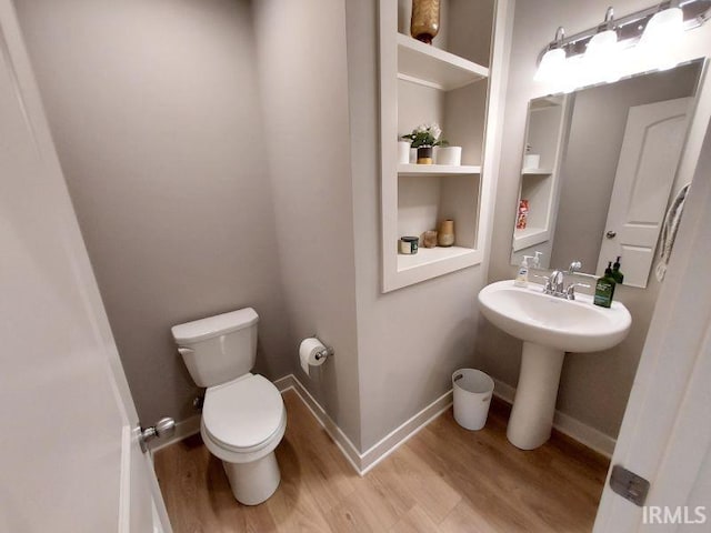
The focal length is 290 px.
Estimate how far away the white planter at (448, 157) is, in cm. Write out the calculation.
Edge pixels: (435, 156), (461, 156)
Physical size ≈ 13.9 cm
Size in pixels = 461 − 435 = 26 px
Distance from the camera = focal length × physical size / size in pixels = 290 × 13.9 / 26 = 155.0 cm
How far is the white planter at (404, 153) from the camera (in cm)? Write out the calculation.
Edge pixels: (404, 140), (404, 164)
Physical size ≈ 11.1 cm
Size in pixels = 164 − 140 = 24 px
Distance from the camera = focal length × physical size / size in pixels = 290 × 11.1 / 24 = 134.1 cm
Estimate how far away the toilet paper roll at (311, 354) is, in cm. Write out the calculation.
Edge pixels: (308, 337), (308, 374)
Physical size ≈ 19.6 cm
Size in pixels = 374 − 337 = 37 px
Distance from the camera = focal length × physical size / size in pixels = 290 × 19.6 / 37 = 153.6 cm
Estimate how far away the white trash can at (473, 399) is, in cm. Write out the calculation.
Edge pixels: (473, 368), (473, 431)
Physical size ≈ 37.1 cm
Size in pixels = 431 − 368 = 63 px
Distance from the camera = focal length × physical size / size in pixels = 290 × 37.1 / 63 = 170.8 cm
